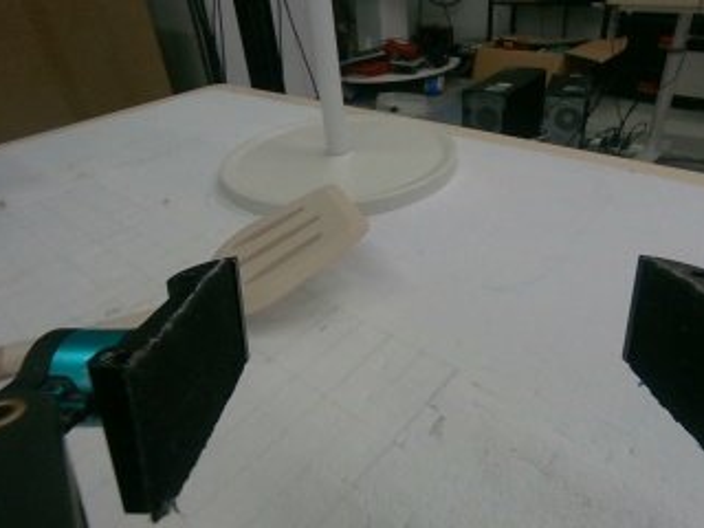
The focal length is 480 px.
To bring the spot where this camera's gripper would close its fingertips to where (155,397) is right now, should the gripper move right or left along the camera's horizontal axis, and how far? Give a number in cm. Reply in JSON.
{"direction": "left", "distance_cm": 4.3}

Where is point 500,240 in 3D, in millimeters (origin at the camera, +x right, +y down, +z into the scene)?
(97, -15, 305)

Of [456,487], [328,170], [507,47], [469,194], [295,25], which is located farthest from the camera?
[507,47]

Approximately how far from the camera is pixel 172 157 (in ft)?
1.622

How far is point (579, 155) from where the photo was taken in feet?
1.316

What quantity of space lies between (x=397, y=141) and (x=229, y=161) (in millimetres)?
152

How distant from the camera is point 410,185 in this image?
0.358 meters

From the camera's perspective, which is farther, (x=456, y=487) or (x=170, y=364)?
(x=456, y=487)

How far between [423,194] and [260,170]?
14.3 cm

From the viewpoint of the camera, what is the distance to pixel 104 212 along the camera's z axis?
40.1cm

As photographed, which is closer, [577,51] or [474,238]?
[474,238]

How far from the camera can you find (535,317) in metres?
0.241

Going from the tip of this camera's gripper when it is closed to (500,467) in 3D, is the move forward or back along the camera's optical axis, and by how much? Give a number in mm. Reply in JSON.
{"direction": "forward", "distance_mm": 65}

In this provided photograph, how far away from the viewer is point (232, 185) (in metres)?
0.392

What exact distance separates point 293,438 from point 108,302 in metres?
0.162

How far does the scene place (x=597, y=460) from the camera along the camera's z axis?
0.568 ft

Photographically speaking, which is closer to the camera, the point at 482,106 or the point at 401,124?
the point at 401,124

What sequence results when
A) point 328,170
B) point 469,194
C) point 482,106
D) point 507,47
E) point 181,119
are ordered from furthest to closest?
point 507,47 > point 482,106 > point 181,119 > point 328,170 > point 469,194

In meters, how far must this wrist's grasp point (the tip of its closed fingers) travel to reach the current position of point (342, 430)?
0.111

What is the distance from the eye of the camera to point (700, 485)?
6.34 inches

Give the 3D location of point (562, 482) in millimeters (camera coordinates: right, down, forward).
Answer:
(77, 80, 168)

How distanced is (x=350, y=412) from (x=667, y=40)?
273.7 cm

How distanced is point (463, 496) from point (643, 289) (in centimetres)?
11.1

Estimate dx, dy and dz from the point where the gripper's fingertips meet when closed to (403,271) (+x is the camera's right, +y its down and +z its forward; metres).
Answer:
(0.015, -0.002, 0.176)

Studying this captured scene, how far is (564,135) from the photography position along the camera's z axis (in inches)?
63.27

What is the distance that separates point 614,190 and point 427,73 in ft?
8.945

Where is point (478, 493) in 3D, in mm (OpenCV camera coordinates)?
(46, 83, 170)
